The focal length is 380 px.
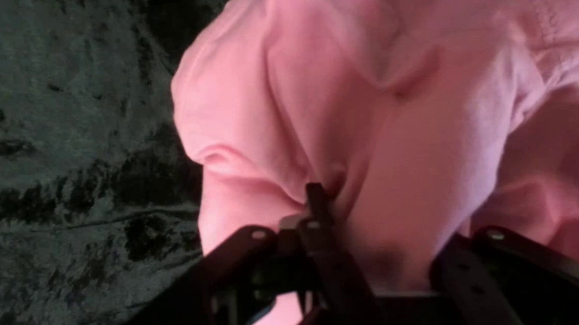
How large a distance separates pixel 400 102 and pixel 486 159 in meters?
0.03

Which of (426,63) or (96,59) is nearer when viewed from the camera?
(426,63)

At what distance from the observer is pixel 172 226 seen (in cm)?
26.4

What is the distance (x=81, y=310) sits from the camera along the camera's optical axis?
0.29m

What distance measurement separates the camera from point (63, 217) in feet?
0.86

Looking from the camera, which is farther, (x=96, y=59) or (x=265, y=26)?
(x=96, y=59)

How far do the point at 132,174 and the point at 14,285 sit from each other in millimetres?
141

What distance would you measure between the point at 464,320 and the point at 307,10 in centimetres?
10.4

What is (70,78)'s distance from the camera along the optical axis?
22.2 centimetres

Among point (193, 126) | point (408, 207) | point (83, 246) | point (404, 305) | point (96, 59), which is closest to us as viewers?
point (404, 305)

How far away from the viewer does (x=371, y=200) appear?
4.74 inches

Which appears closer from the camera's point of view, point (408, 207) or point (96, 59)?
point (408, 207)

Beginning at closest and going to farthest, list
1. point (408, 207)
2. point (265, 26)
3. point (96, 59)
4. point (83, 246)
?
point (408, 207) < point (265, 26) < point (96, 59) < point (83, 246)

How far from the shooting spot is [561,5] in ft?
0.40

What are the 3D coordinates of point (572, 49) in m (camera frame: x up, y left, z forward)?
(0.037, -0.092, 0.123)

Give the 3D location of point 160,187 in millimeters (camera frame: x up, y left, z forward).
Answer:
(-16, 86, 251)

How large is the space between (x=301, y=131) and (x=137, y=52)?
0.427ft

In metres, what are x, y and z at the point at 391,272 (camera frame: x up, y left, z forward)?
(-0.033, -0.030, 0.113)

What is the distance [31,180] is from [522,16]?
0.28 m

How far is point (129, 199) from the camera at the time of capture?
255mm

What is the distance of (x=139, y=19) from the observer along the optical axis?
0.683 feet

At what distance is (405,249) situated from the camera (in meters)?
0.11

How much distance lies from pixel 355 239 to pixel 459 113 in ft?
0.16
